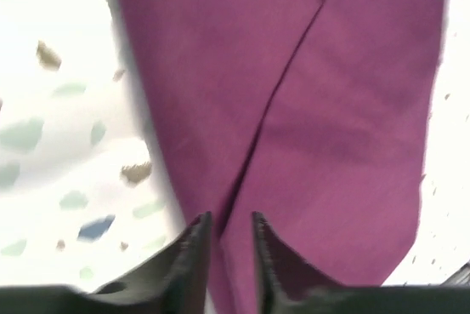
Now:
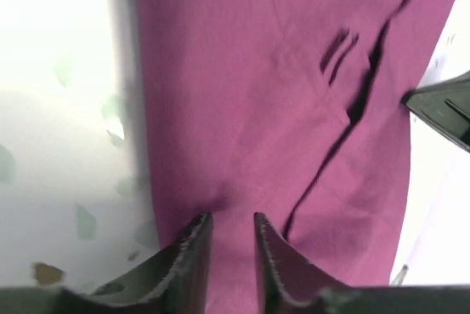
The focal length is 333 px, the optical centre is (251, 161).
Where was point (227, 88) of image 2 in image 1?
out of view
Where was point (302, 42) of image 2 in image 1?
out of view
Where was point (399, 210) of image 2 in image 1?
[418, 142]
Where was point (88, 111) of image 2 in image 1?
out of view
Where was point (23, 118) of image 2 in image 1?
out of view
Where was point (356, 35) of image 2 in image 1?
out of view
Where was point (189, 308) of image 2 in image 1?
on the gripper
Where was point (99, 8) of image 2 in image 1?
out of view
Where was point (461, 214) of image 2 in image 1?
out of view
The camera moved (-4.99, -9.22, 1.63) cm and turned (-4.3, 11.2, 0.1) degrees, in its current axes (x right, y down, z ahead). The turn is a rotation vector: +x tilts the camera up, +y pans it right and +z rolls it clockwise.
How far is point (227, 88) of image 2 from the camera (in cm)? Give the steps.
In image 1: out of view, so can't triangulate
Estimated depth ~ 12.9 cm
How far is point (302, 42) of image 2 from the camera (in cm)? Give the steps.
In image 1: out of view, so can't triangulate
Estimated depth ~ 15.7 cm
